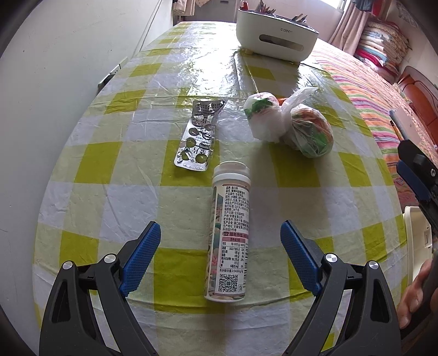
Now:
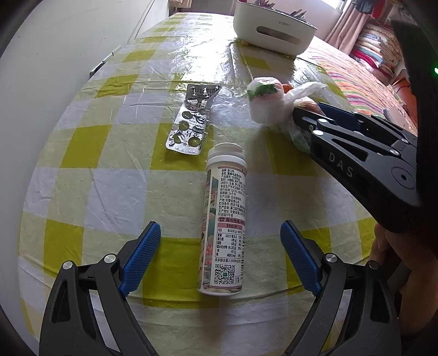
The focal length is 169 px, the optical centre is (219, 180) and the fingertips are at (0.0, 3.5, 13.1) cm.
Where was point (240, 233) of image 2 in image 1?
[243, 246]
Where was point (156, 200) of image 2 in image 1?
[167, 215]
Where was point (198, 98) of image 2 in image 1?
[204, 113]
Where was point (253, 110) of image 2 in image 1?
[253, 126]
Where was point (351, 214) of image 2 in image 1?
[356, 222]
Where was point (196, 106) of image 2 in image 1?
[203, 122]
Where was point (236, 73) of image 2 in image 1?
[241, 85]
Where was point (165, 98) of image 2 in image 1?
[172, 114]
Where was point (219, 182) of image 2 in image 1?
[224, 199]
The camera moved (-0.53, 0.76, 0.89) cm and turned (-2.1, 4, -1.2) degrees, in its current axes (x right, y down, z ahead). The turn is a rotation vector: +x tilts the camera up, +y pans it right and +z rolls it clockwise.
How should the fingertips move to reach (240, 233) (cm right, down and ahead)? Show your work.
Match in image 1: (243, 246)
Lens distortion: too large to triangulate
Depth ≈ 10.0 cm
Right of the camera ≈ 1.3 cm
Down from the camera ≈ 3.3 cm
Offset = (right, down, depth) − fingertips = (1.3, 3.3, 10.0) − (0.0, 3.5, 13.1) = (1.3, -0.2, -3.1) cm
Would the fingertips close on that exact spot? maybe
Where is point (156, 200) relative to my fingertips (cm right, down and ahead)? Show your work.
Match in image 1: (167, 215)
Lens distortion: small
With the camera's turn undone = (167, 215) rotated by (2.1, -4, 1.2) degrees = (154, 208)
Shift in y = 208 − 200 = 8 px, too small to triangulate
Depth ≈ 12.8 cm
Right of the camera ≈ -5.0 cm
Down from the camera ≈ 1.7 cm
Offset = (right, down, depth) − fingertips = (-5.0, 1.7, 12.8) − (0.0, 3.5, 13.1) = (-5.0, -1.8, -0.3) cm
Would the fingertips close on that exact spot? no
